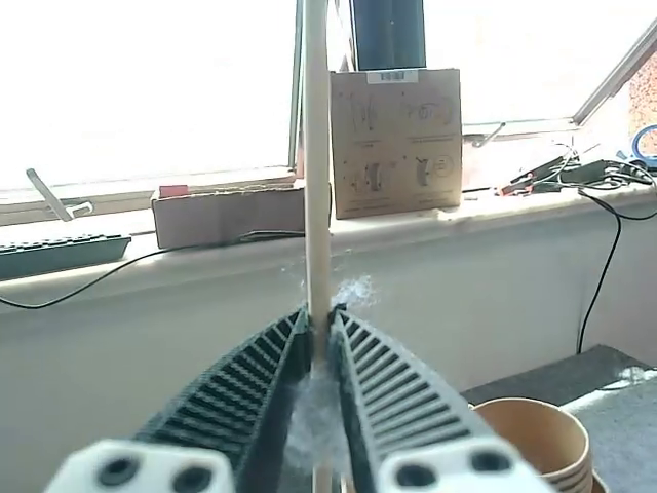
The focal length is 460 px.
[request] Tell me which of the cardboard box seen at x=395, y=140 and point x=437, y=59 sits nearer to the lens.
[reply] The cardboard box seen at x=395, y=140 is nearer.
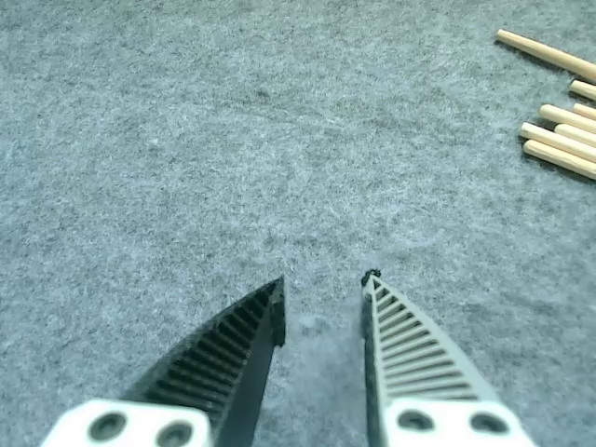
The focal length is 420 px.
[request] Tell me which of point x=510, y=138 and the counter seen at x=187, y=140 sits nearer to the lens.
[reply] Point x=510, y=138 is nearer.
